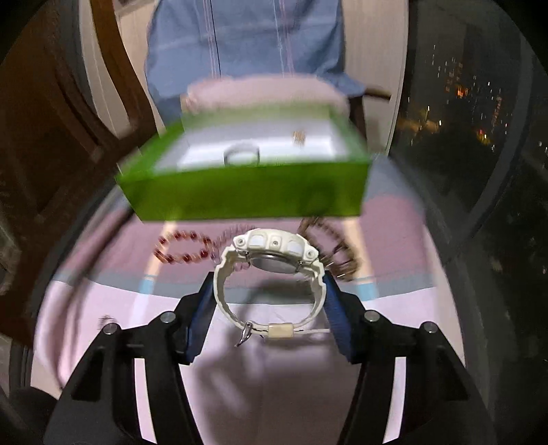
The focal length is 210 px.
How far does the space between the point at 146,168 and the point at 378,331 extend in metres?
0.30

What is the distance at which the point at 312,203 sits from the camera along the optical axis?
0.21 metres

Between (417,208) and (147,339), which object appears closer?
(147,339)

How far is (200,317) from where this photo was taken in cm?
8.3

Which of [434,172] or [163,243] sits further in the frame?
[434,172]

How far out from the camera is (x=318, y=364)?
0.412 ft

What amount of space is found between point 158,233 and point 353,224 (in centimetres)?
22.5

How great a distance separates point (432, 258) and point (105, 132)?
1.456ft

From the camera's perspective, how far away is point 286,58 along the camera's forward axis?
742mm

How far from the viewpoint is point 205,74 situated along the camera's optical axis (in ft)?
2.48

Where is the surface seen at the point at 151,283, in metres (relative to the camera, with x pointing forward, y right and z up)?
(0.182, -0.121, -0.062)

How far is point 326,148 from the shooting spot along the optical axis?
0.33 metres

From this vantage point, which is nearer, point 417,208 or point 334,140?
point 417,208

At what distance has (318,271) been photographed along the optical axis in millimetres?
111

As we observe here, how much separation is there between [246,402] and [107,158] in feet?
1.06

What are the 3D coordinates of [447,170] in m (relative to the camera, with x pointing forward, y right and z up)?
(0.612, 0.714, 0.210)

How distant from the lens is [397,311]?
0.14m

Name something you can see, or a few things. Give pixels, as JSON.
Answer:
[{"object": "red bead bracelet", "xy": [182, 246]}, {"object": "white watch", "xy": [271, 270]}]
